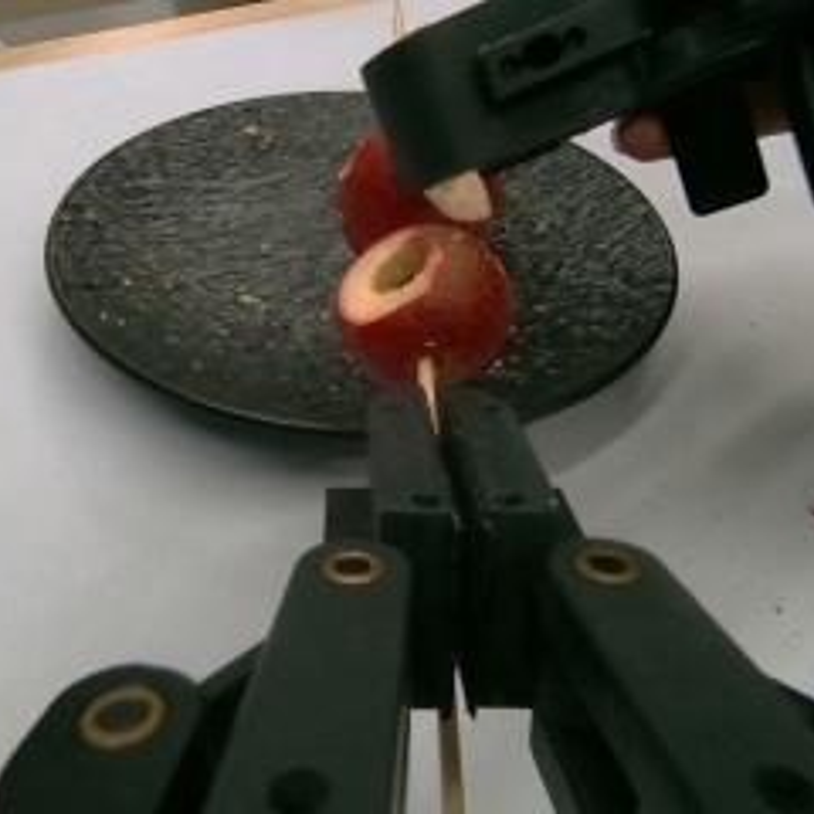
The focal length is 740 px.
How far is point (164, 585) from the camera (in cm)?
17.4
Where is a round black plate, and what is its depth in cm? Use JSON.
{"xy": [198, 256], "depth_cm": 25.0}
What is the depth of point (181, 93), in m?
0.371
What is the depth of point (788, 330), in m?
0.255
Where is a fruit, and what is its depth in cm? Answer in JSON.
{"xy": [422, 296], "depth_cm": 12.8}
